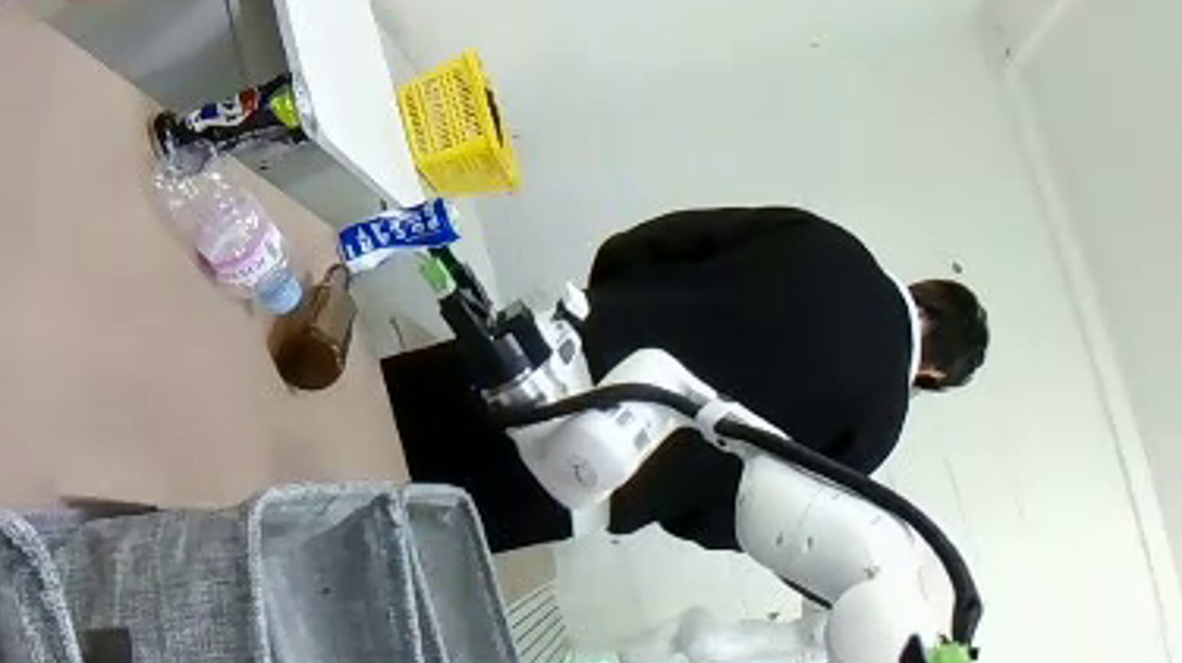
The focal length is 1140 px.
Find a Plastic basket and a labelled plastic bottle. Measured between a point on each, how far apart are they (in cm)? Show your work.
Plastic basket: pixel (457, 136), depth ≈ 226.5 cm
Labelled plastic bottle: pixel (218, 218), depth ≈ 76.6 cm
Difference in the image plane ≈ 39.9 cm
Depth difference = 226.5 − 76.6 = 149.9 cm
Total distance = √(difference in the image plane² + depth difference²) = √(39.9² + 149.9²) = 155.1 cm
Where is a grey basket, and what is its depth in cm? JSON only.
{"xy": [479, 611], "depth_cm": 106.6}
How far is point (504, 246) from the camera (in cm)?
385.4
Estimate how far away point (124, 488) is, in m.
0.59
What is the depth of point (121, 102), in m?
0.72
